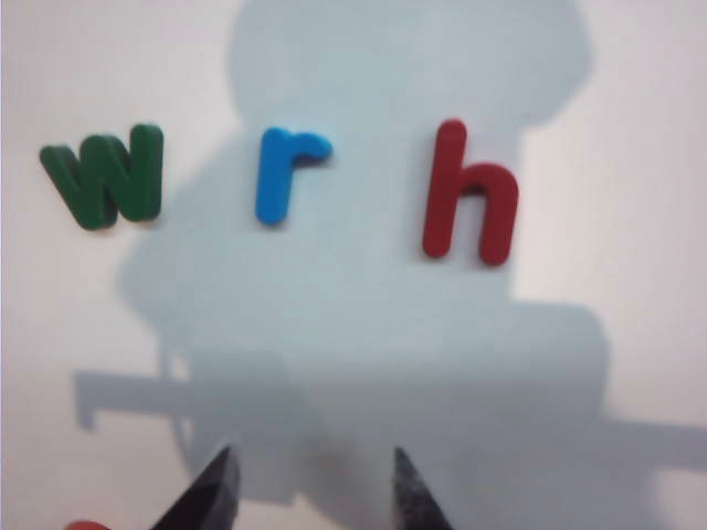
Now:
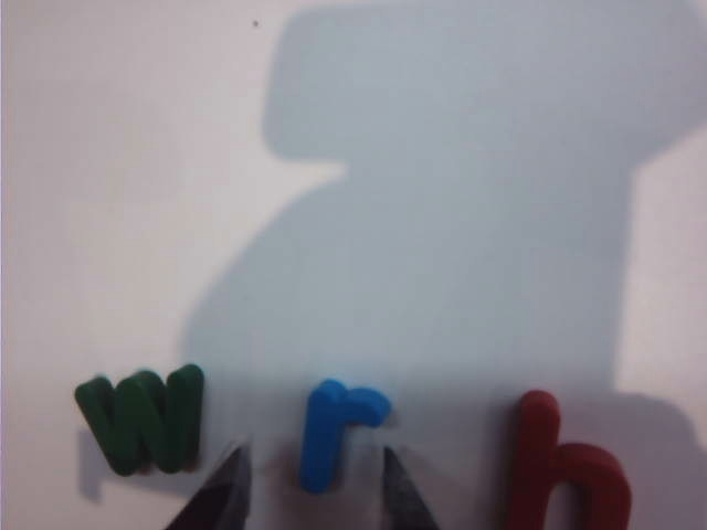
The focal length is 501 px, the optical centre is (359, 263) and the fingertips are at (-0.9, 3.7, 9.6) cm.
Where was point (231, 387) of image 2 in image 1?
[189, 143]
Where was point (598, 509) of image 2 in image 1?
[496, 205]
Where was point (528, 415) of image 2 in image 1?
[443, 137]
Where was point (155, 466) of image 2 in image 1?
[121, 216]
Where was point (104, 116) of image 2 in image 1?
out of view
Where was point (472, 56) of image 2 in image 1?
out of view
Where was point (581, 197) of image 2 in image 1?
out of view
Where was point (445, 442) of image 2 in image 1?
[378, 175]
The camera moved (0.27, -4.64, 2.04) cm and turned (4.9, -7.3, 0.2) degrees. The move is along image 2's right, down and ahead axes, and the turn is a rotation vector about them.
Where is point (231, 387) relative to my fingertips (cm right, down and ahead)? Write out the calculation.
Same point in image 1: (189, 143)
Lens distortion: small
With the camera's turn undone = (189, 143) rotated by (-4.9, 7.3, -0.2) degrees = (259, 191)
Shift in y = 191 - 387 = -196 px
Pixels from centre = 191 - 263 = -72 px
Depth = (focal length * move down - pixels from centre * move ahead) / shift = (501 * (-4.64) - (-72) * 2.04) / (-196) = (-2324.64 - (-146.88)) / (-196) = -2177.76 / (-196) = 11.1 cm
Right of the camera = (x - centre x) * depth / focal length = (231 - 359) * 11.1 / 501 = -2.8 cm
Down from the camera = (y - centre y) * depth / focal length = (387 - 263) * 11.1 / 501 = 2.7 cm
Offset = (right, down, depth) - fingertips = (-2.8, 2.7, 11.1) - (-0.9, 3.7, 9.6) = (-1.9, -1.0, 1.5) cm
Between the fingers? no
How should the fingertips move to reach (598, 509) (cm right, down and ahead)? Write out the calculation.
Same point in image 1: (496, 205)
Lens distortion: small
With the camera's turn undone = (496, 205) rotated by (-4.9, 7.3, -0.2) degrees = (566, 246)
Shift in y = 246 - 509 = -263 px
Pixels from centre = 246 - 263 = -17 px
Depth = (focal length * move down - pixels from centre * move ahead) / shift = (501 * (-4.64) - (-17) * 2.04) / (-263) = (-2324.64 - (-34.68)) / (-263) = -2289.96 / (-263) = 8.7 cm
Right of the camera = (x - centre x) * depth / focal length = (598 - 359) * 8.7 / 501 = 4.2 cm
Down from the camera = (y - centre y) * depth / focal length = (509 - 263) * 8.7 / 501 = 4.3 cm
Offset = (right, down, depth) - fingertips = (4.2, 4.3, 8.7) - (-0.9, 3.7, 9.6) = (5.1, 0.6, -0.9) cm
Between the fingers? no
